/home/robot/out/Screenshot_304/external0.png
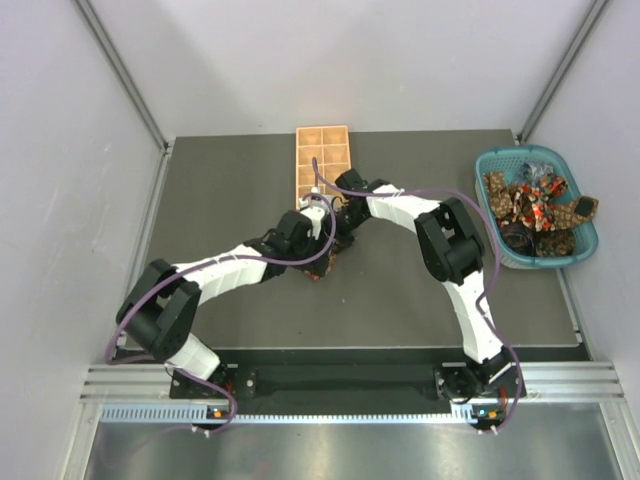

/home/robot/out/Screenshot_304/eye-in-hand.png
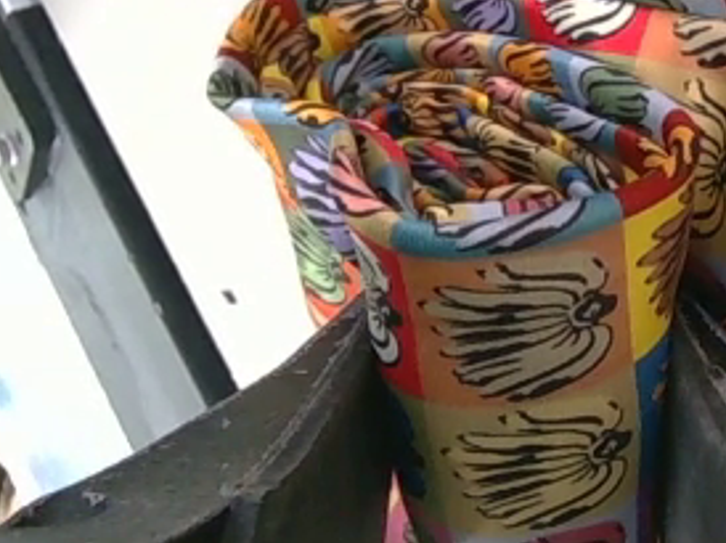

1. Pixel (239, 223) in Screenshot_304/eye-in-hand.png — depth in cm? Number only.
30.1
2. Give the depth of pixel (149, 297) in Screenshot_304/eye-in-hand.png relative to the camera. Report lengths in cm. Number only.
39.3
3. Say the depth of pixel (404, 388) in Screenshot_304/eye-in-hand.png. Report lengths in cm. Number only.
11.7
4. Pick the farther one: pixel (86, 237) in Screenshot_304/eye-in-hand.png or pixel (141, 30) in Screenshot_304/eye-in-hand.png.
pixel (86, 237) in Screenshot_304/eye-in-hand.png
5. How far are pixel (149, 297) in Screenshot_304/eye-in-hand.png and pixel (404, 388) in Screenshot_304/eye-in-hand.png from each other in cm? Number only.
28.8
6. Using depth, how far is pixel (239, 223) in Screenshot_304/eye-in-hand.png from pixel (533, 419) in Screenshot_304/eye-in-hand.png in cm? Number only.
19.7
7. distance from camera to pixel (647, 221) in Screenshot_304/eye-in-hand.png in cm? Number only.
10.3
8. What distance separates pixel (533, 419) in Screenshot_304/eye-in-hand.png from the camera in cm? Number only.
11.4
